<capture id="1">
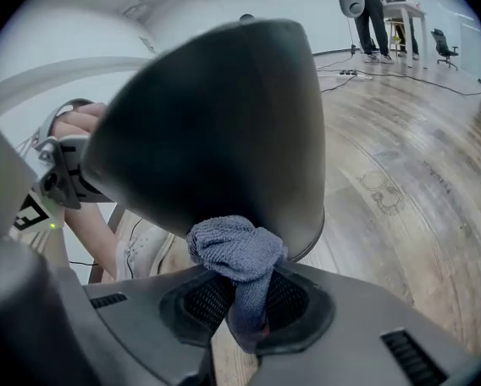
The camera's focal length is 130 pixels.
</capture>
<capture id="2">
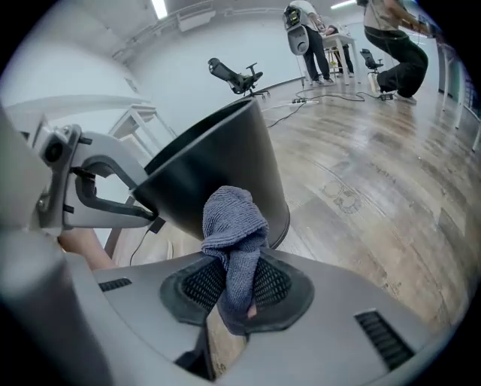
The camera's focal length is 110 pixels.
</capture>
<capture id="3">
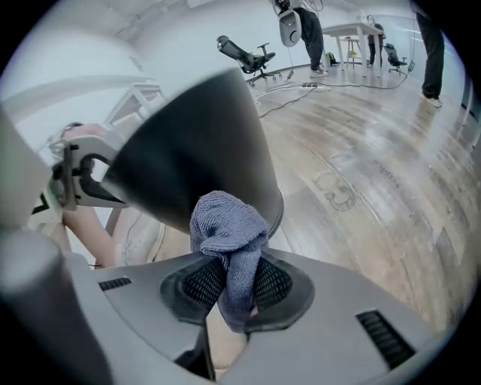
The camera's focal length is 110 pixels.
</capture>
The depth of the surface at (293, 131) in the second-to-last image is 51.7cm.
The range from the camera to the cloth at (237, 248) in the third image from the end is 7.8cm.
